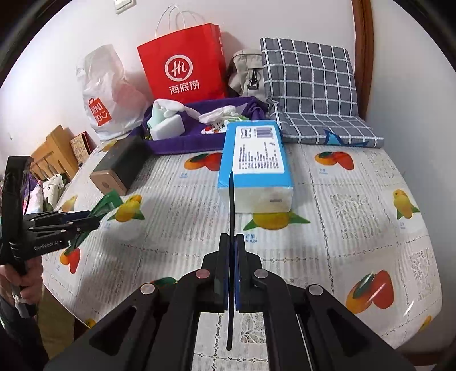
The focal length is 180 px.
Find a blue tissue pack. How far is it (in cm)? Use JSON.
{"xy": [254, 153], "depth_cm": 22.8}
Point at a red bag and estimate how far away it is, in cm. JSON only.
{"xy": [184, 62], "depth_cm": 37.3}
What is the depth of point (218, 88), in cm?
43.6
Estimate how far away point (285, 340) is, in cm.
4.0
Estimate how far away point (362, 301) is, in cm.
13.1
